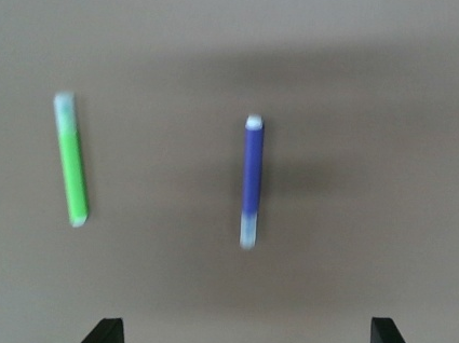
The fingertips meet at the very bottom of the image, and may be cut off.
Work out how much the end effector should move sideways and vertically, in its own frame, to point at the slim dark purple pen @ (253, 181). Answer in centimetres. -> Left 1.0 centimetres; up 3.1 centimetres.
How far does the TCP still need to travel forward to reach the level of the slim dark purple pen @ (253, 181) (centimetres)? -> Roughly 22.9 centimetres.
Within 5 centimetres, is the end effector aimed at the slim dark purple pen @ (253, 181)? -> Yes.
